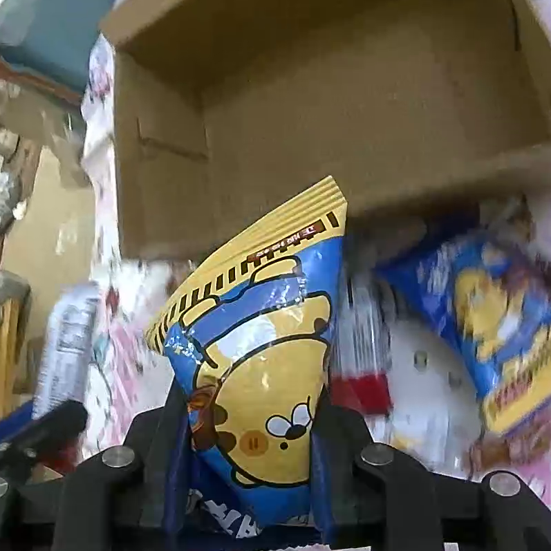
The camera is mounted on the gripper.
Could you work out how the cardboard box near 355,30 must move to reach the cartoon bear near 258,380, in terms of the camera's left/right, up/down and forward/back? Measure in millimetres. Roughly is fine. Use signs: + is left and up and forward. Answer in JSON.
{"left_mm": 82, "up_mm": -212, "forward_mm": -195}

Is the cartoon bear too wide for gripper fingers that max out at 20 millimetres? Answer in JSON.
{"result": true}

